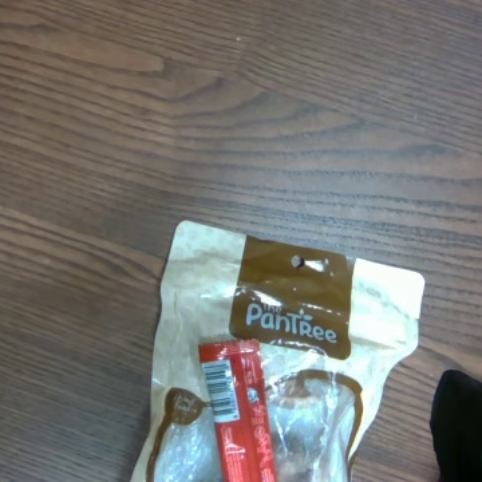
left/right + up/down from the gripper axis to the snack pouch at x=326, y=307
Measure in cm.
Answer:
Aligning the claw with the snack pouch at x=326, y=307 in the tool frame takes 7.7 cm to the right and 7.5 cm down.
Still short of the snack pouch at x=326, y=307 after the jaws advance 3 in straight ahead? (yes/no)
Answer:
Yes.
